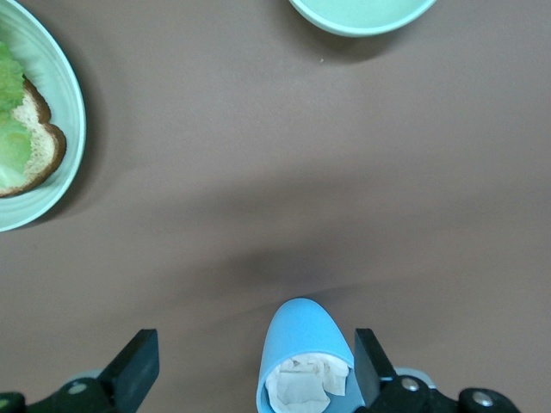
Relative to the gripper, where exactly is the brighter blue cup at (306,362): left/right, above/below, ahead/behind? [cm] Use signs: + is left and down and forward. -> (-3.2, 6.8, 9.5)
